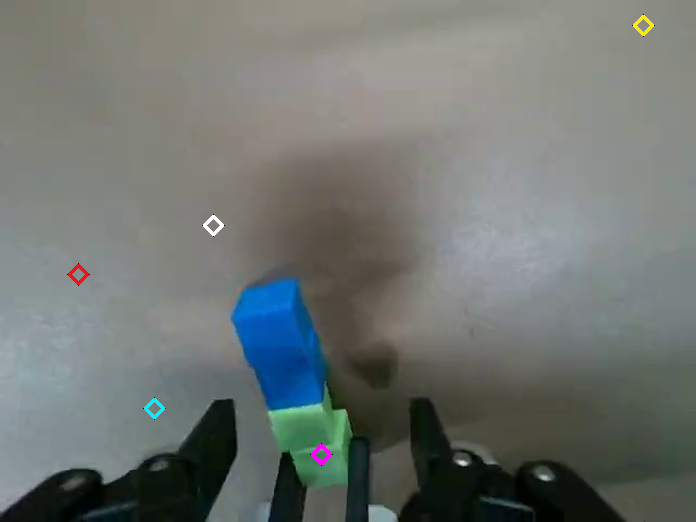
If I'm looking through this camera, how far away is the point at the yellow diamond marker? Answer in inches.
4.6
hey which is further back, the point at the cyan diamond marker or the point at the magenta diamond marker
point at the cyan diamond marker
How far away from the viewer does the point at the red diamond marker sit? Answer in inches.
5.5
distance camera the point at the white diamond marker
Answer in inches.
5.3
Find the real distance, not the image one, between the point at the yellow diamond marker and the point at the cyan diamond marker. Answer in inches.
8.0
